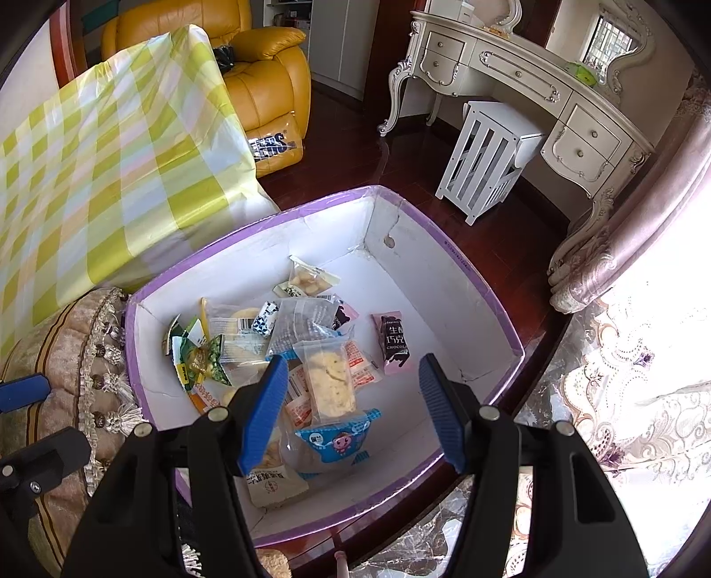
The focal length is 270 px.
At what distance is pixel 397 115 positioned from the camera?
1255mm

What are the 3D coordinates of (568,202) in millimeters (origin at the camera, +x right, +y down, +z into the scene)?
(1189, -499, 1118)

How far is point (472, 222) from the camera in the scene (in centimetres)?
108.2

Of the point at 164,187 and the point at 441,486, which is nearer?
the point at 164,187

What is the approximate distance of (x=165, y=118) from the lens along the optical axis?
0.275 m

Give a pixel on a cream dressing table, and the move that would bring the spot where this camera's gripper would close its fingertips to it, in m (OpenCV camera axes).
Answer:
[533, 88], offset (0.675, -0.810, 0.520)

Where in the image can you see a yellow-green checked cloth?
(89, 155)

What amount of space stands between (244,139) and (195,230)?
0.367ft

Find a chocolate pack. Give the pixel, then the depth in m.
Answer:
(393,342), 0.298 m

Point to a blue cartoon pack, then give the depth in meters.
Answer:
(335, 440), 0.214 meters

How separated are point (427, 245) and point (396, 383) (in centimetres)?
16.0

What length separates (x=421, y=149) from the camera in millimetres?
1385

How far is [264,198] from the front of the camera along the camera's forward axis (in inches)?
10.52

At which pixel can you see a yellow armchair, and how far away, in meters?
(266,75), 0.759 meters

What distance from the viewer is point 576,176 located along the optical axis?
71.0cm

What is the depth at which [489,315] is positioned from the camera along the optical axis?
0.247 metres

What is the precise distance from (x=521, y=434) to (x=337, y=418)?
0.617ft

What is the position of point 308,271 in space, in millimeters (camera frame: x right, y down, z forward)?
(-54, -25, 315)

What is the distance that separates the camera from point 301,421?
9.18 inches

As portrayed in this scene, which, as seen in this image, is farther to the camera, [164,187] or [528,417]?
[528,417]

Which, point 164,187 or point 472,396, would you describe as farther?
point 164,187

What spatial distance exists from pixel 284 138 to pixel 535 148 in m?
1.011

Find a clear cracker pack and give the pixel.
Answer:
(331, 382)
